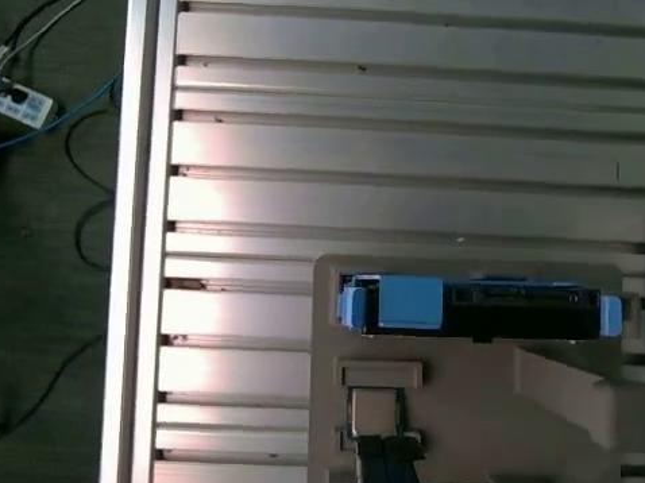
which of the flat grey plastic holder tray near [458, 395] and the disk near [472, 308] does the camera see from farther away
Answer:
The flat grey plastic holder tray.
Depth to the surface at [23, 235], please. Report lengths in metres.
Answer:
1.192 metres.
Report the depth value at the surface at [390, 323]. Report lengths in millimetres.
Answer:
216 millimetres.
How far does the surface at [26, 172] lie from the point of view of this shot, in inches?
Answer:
47.3 inches.
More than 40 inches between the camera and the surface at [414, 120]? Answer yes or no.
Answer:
No.
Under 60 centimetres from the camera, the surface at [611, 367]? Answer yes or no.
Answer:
Yes.
